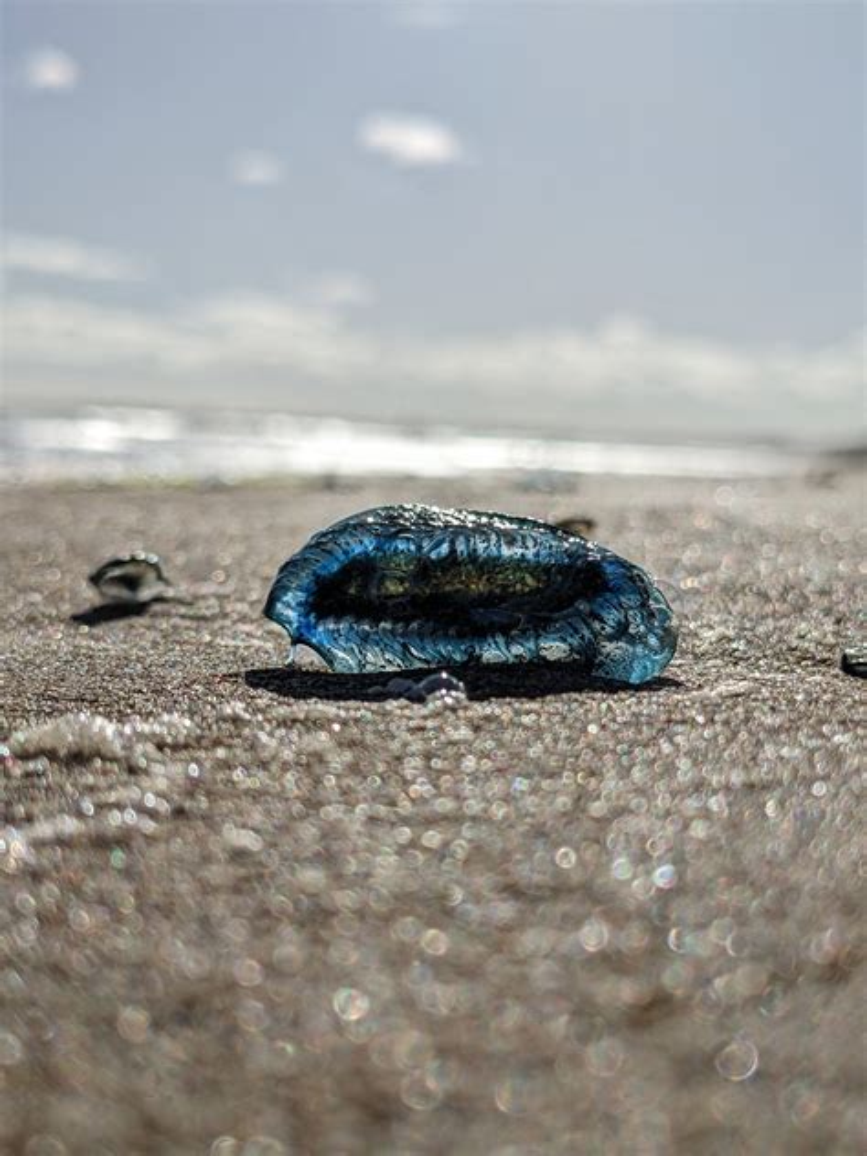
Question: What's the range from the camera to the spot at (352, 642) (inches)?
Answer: 9.8

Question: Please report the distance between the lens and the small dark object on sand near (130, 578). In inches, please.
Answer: 13.1

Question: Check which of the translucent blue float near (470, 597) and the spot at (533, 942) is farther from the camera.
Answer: translucent blue float near (470, 597)

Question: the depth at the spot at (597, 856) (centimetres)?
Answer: 18.5

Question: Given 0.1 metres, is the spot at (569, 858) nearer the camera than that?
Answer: No.

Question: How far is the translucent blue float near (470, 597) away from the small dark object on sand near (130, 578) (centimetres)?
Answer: 10.0

